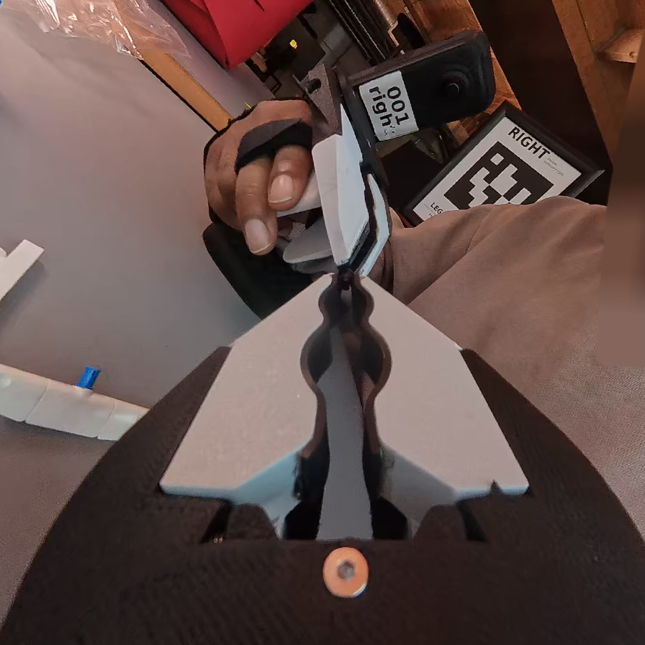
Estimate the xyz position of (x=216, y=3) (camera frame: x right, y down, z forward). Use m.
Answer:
(-0.204, -0.636, 0.757)

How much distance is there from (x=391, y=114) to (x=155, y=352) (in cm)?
20.9

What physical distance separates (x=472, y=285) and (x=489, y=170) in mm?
542

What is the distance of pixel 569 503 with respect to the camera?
0.060 meters

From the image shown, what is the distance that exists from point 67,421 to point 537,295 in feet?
1.025

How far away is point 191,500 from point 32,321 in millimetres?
143

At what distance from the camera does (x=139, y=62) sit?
0.517 metres

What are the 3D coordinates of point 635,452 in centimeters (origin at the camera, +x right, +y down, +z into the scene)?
(17.7, 7.3, 20.2)

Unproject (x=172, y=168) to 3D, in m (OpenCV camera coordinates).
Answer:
(-0.141, -0.149, 0.372)

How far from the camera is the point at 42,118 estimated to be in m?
0.267

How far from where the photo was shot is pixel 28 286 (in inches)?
6.91

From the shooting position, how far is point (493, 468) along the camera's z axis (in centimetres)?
6.6

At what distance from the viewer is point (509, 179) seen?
737 millimetres

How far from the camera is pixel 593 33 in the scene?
3208 millimetres

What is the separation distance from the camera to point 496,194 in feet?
2.450

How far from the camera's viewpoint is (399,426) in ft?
0.246

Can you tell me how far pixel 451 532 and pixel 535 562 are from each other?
0.039ft
